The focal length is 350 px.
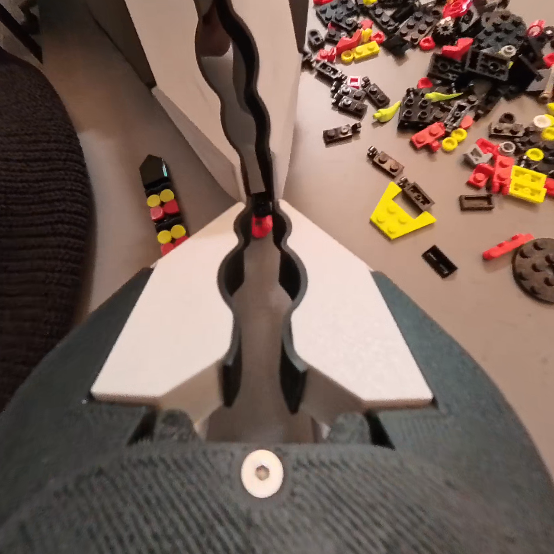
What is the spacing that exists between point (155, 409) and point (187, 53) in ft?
0.416

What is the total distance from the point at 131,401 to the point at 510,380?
17.1cm

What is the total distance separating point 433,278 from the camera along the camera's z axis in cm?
18.3

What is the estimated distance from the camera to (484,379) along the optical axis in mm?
72

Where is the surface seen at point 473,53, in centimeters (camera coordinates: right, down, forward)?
(11.4, -13.1, 19.1)

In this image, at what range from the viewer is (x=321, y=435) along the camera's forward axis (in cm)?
16.7

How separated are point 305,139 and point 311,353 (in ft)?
0.542

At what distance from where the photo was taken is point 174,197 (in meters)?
0.200

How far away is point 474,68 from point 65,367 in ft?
0.792

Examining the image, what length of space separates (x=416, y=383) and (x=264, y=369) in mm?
119

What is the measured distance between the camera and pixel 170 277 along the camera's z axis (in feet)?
0.300

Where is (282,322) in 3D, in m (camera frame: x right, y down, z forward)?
(0.002, 0.022, 0.186)

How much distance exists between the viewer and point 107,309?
0.269ft

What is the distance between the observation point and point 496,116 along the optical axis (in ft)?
0.645

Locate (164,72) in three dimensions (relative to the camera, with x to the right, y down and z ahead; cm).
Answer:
(-4.4, -8.0, 12.5)

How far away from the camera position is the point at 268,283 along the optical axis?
0.625ft

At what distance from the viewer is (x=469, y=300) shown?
0.179m

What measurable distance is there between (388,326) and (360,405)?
0.021 metres
